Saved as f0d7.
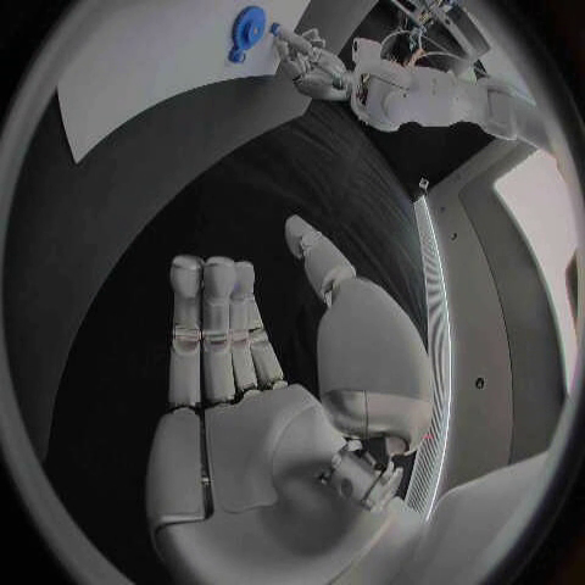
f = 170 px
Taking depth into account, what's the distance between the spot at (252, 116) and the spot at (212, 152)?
14.1 cm

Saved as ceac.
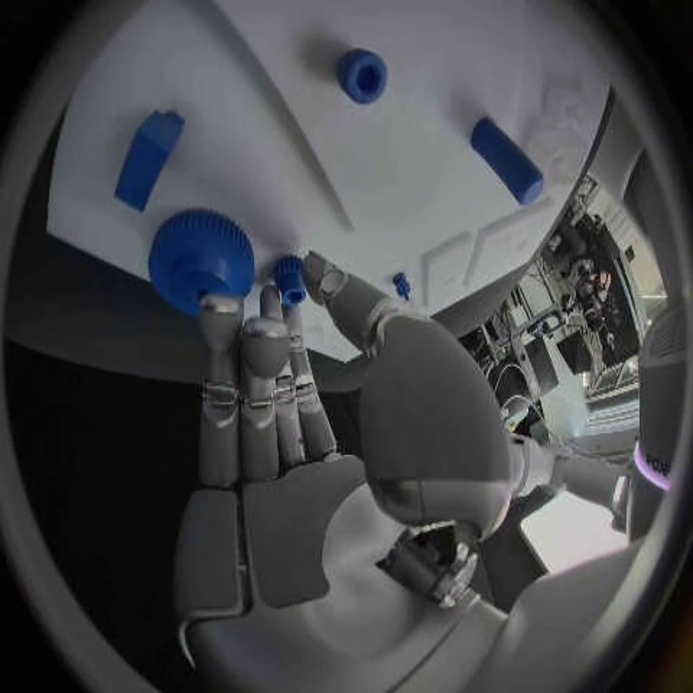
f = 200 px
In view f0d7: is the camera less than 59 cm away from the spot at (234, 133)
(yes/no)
yes

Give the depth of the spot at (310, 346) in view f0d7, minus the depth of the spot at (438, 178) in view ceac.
52.0 cm

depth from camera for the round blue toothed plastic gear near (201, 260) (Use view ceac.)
7.4 cm

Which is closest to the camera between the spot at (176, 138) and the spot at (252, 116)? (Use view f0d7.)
the spot at (176, 138)

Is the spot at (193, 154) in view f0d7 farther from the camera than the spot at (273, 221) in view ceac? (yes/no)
yes

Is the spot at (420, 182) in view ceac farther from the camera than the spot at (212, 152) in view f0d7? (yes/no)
no

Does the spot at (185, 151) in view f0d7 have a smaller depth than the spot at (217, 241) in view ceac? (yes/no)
no

